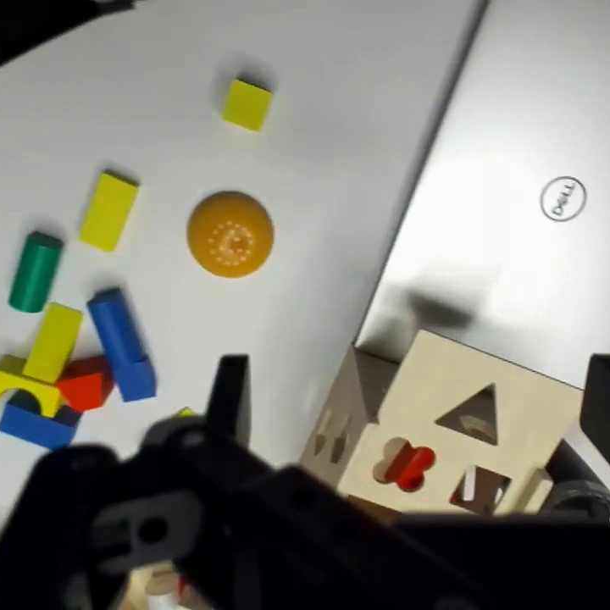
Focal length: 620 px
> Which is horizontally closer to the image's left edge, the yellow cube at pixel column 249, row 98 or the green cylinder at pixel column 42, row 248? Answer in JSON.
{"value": "the green cylinder"}
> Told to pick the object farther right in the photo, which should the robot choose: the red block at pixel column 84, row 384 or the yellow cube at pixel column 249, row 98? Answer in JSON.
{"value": "the yellow cube"}
